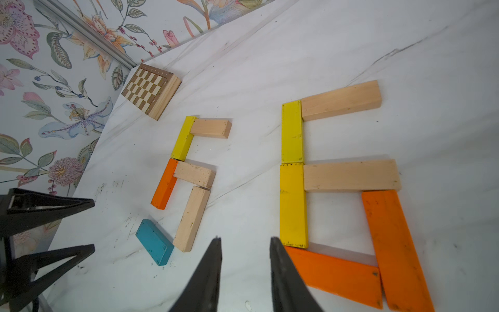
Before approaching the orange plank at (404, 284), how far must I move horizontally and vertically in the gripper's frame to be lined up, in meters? To line the gripper up with the orange plank at (404, 284) in its own frame, it should move 0.13 m right and 0.07 m down.
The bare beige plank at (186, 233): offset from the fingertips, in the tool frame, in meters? You'd move 0.09 m left, 0.14 m down and 0.12 m forward.
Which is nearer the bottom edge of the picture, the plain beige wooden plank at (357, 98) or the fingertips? The fingertips are nearer the bottom of the picture than the plain beige wooden plank at (357, 98).
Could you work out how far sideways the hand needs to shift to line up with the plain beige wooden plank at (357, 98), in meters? Estimate: 0.14 m right.
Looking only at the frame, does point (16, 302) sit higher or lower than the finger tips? Point (16, 302) is lower in the frame.
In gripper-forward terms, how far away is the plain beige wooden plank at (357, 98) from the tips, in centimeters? 16 cm along the approach axis.
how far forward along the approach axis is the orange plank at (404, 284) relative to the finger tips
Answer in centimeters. Roughly 2 cm.
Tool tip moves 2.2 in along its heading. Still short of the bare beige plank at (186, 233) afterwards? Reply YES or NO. YES
